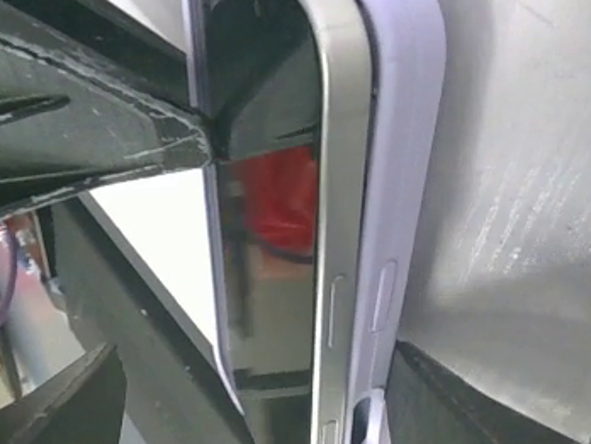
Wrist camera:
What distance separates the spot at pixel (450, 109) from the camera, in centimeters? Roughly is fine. 12
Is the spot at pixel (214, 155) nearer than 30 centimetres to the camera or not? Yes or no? yes
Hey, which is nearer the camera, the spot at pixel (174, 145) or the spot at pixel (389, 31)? spot at pixel (389, 31)
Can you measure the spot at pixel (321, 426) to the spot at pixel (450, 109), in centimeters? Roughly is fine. 7
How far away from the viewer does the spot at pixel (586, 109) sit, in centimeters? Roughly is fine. 10
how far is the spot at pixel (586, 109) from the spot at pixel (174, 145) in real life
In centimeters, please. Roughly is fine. 9
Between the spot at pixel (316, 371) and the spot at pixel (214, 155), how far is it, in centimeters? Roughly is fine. 6
